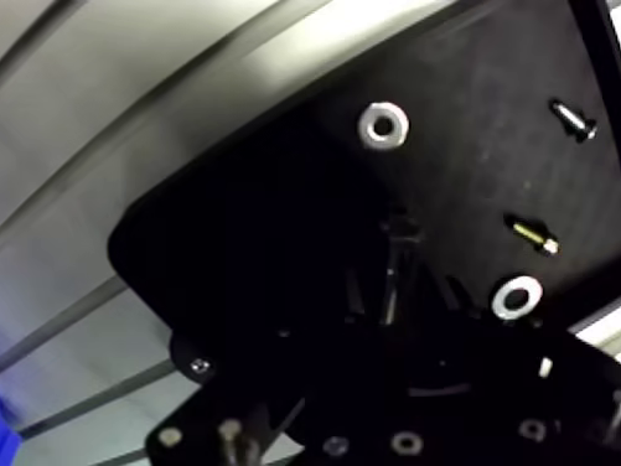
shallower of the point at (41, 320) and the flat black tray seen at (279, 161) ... flat black tray seen at (279, 161)
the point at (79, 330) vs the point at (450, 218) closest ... point at (450, 218)
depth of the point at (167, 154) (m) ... 0.167
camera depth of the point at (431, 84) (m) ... 0.154
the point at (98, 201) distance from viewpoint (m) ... 0.174
